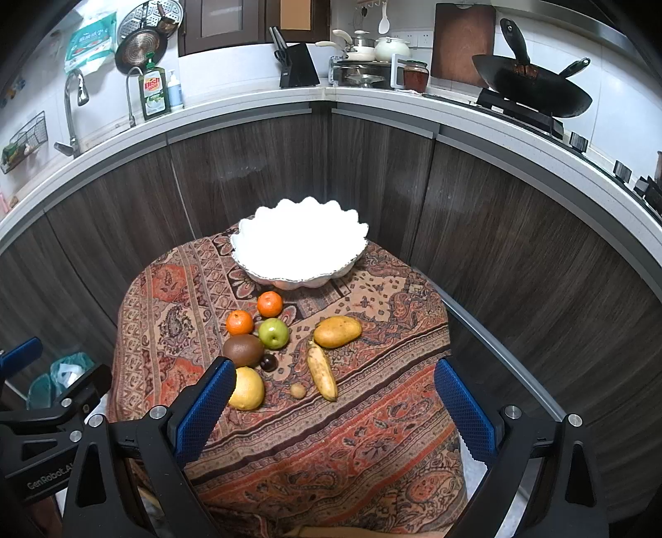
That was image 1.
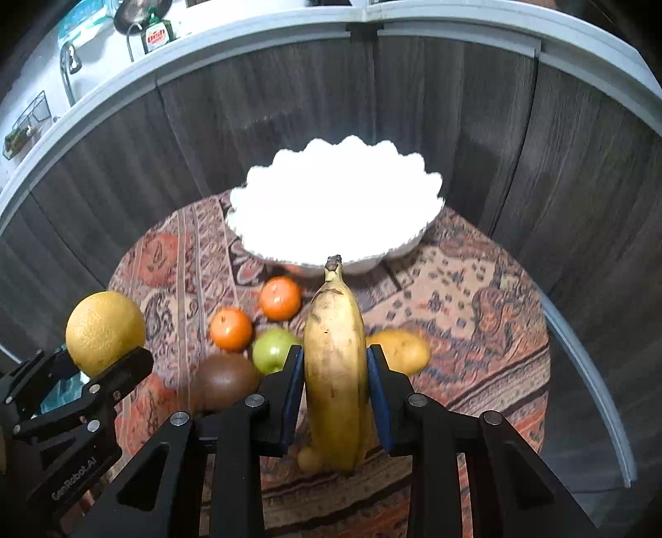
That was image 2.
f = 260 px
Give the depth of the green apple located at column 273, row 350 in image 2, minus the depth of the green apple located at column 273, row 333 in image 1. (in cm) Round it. -16
